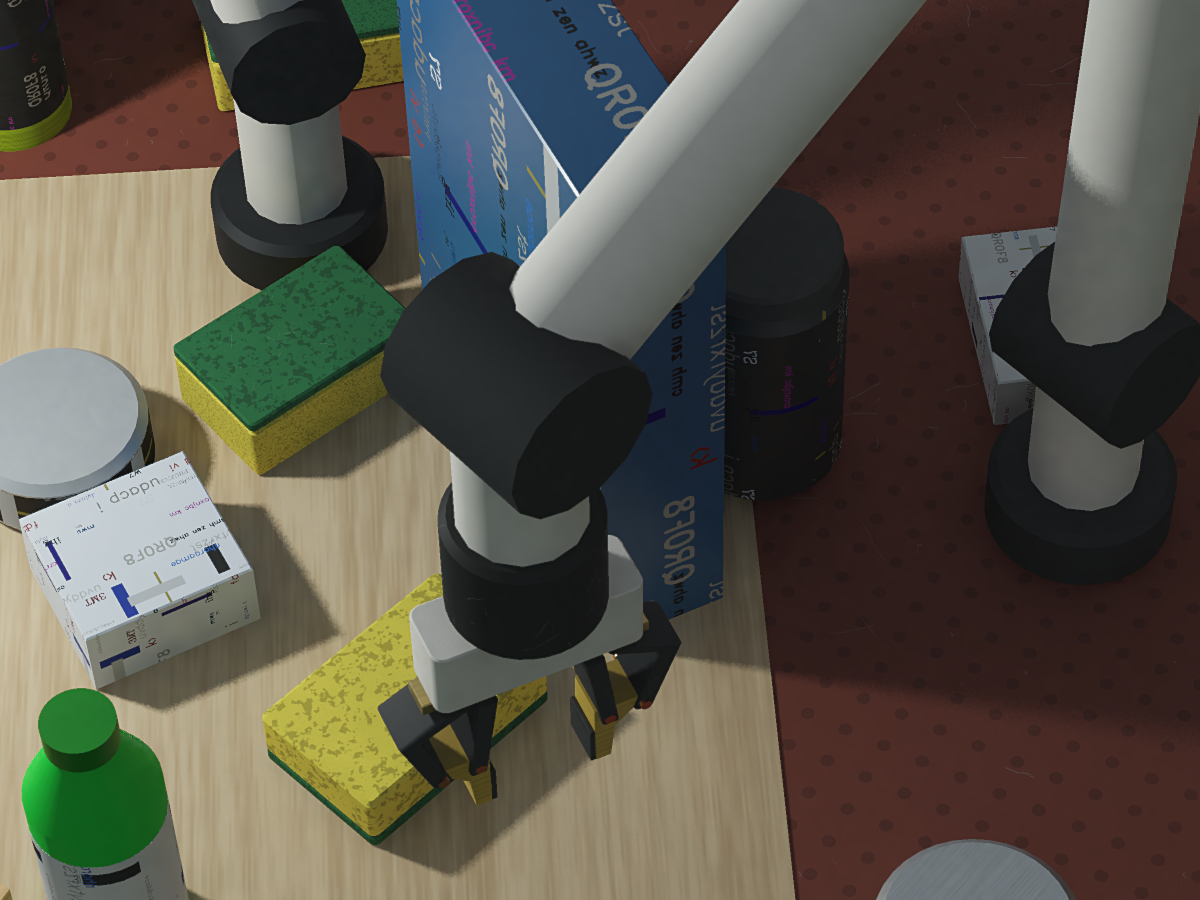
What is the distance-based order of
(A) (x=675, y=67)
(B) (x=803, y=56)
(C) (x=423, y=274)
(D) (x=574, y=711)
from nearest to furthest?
(B) (x=803, y=56) < (D) (x=574, y=711) < (C) (x=423, y=274) < (A) (x=675, y=67)

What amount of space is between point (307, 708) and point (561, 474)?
35.3cm

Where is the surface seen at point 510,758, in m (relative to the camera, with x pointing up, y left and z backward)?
(-0.131, 0.038, -1.610)

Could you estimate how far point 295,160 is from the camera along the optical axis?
67.62 inches

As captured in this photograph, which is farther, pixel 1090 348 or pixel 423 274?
pixel 423 274

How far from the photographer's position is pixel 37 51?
179.1cm

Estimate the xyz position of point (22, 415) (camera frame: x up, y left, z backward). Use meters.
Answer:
(0.015, 0.256, -1.685)

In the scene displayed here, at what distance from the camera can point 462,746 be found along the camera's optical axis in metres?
1.427

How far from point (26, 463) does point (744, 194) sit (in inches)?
20.14

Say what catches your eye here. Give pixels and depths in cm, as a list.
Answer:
- box [140, 569]: 162.9 cm
- can [67, 428]: 168.0 cm

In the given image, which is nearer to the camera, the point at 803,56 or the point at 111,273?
the point at 803,56

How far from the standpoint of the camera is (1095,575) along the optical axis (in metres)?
1.652

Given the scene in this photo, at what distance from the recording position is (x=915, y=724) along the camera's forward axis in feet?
5.310

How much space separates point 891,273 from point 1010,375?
0.104 m

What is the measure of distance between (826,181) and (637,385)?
0.559m

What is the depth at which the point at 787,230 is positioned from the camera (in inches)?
63.21

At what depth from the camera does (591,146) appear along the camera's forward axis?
4.749ft

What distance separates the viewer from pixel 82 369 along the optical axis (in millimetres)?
1701
